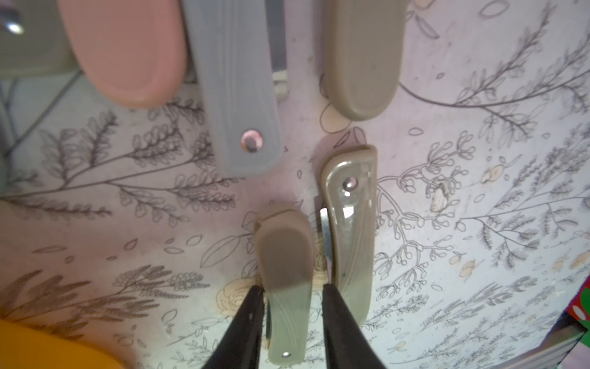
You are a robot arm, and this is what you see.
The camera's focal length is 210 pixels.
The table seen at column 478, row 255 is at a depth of 12.9 centimetres.
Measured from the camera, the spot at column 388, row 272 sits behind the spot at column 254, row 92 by 6.1 centimetres.
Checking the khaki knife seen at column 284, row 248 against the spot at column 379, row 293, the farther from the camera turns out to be the spot at column 379, row 293.
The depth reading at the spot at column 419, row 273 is 12.3 centimetres.
